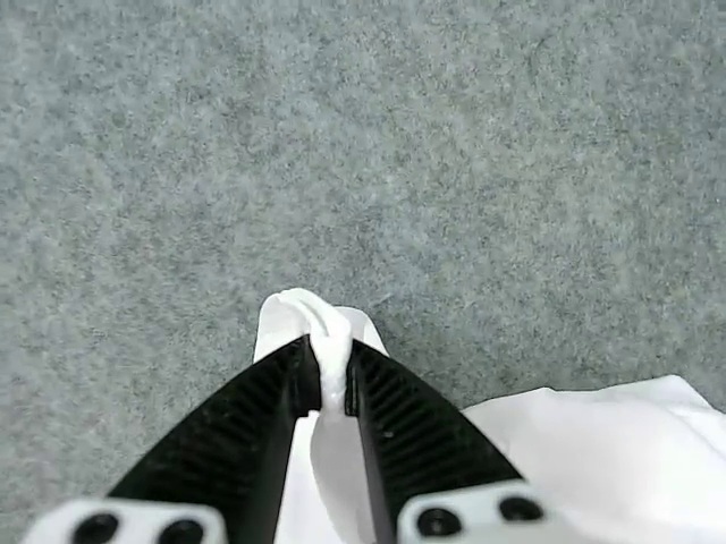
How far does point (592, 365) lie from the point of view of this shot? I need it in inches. I'd estimate 9.6 inches.
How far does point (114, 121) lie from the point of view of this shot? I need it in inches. I'd estimate 9.3 inches.
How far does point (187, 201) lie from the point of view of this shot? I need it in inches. I'd estimate 9.2 inches.
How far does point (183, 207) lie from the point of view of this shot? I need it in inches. I'd estimate 9.2 inches.
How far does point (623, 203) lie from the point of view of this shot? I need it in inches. I'd estimate 9.8 inches.
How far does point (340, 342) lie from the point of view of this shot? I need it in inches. I'd estimate 5.2 inches.
